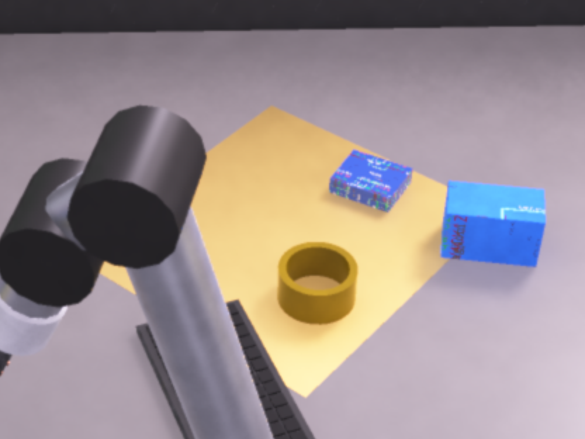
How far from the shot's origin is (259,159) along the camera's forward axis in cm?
173.7

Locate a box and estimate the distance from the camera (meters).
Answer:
[370,180], 1.667 meters

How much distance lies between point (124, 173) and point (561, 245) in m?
0.895

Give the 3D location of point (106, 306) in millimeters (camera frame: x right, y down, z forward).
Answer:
(-226, 105, 1508)

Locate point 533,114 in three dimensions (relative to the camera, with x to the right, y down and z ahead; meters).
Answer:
(0.344, -0.150, 1.834)

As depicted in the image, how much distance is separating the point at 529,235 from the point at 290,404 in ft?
1.259

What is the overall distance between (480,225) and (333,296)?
21.4 cm

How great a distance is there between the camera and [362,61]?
6.335 ft

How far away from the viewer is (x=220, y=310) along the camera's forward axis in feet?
3.158

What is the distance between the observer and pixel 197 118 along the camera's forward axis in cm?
180.8

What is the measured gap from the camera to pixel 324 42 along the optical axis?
196.8 centimetres

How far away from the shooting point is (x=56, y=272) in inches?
37.54

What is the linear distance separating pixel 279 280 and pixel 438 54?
0.607 m

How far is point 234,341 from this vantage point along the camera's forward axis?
0.989 m

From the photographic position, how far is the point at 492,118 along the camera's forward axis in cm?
182.4
